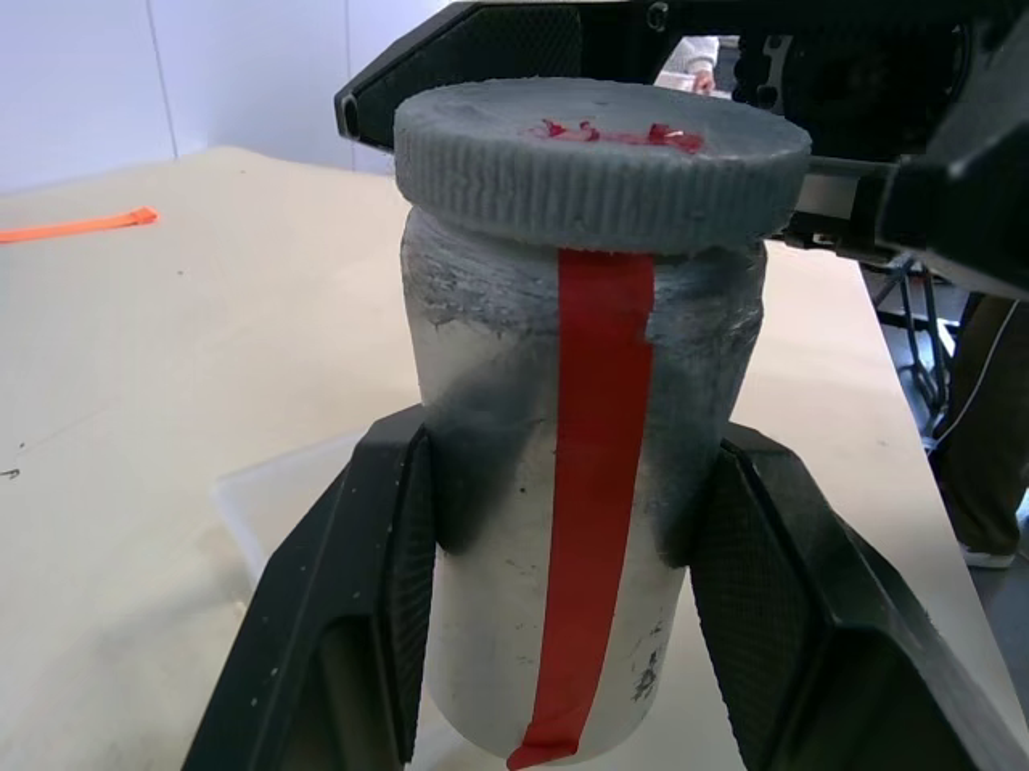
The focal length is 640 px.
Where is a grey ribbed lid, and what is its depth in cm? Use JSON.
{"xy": [555, 161], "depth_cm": 5.8}
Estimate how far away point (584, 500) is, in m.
0.073
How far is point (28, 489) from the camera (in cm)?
25.2
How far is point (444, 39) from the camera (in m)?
0.096
